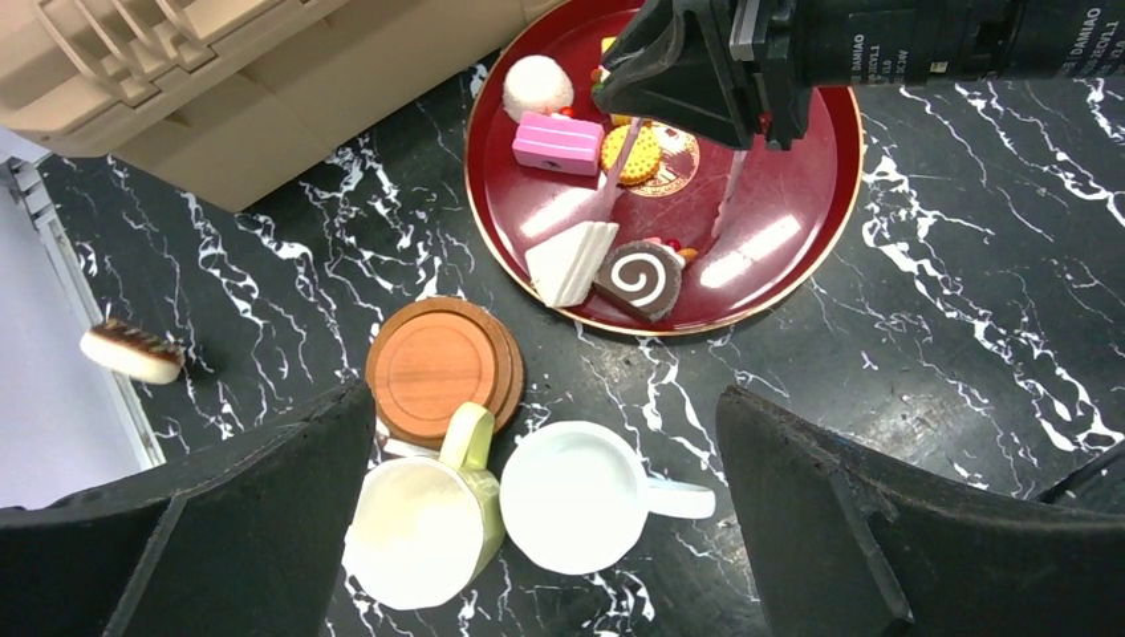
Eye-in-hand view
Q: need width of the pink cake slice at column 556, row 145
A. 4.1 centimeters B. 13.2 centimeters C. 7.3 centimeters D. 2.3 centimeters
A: A
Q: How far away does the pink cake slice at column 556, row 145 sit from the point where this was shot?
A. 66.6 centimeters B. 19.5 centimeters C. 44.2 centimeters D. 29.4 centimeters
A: C
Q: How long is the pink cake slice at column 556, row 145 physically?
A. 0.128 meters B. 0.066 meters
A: B
